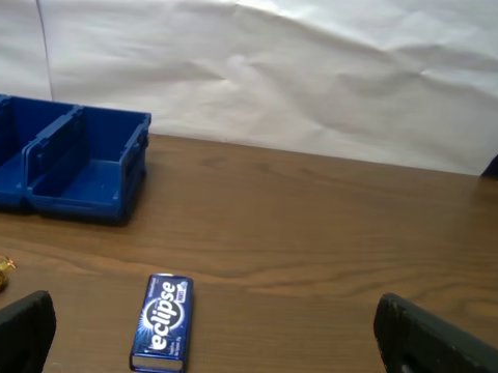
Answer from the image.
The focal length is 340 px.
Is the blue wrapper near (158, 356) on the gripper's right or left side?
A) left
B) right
A
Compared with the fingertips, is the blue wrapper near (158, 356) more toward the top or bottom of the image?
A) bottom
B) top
A
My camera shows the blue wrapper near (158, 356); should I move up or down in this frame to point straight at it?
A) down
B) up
A
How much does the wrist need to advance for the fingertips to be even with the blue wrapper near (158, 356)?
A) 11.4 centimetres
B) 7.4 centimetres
B
